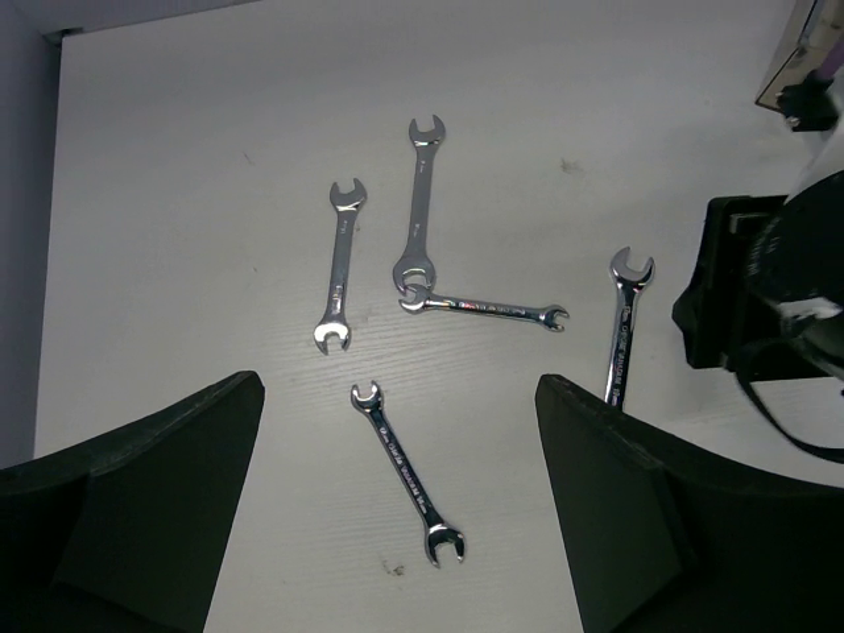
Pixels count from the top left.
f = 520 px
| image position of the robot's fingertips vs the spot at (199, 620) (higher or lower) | higher |
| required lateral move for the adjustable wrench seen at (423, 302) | right |
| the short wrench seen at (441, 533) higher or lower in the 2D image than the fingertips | lower |
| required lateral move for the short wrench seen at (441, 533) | right |
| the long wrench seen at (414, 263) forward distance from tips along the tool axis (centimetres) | 23.4 |
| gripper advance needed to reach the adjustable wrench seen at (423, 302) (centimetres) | 20.1 |
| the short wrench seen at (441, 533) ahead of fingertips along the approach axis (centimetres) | 3.7 |
